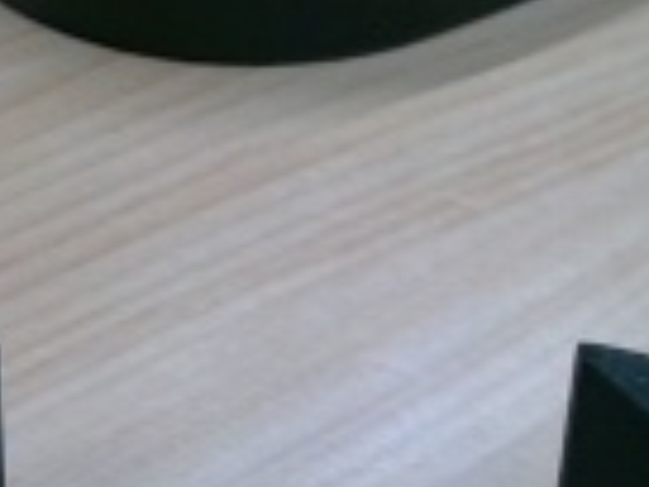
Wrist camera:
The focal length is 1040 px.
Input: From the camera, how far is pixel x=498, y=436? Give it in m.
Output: 0.154 meters or so.
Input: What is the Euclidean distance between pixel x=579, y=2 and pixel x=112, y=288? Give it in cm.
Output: I get 12.8 centimeters.
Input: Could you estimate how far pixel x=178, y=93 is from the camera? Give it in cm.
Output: It's 20.5 centimeters away.
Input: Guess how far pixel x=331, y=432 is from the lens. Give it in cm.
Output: About 15.2 centimeters from the camera.
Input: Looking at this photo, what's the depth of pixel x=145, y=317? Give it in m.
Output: 0.164 meters.
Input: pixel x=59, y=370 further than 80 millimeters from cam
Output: yes
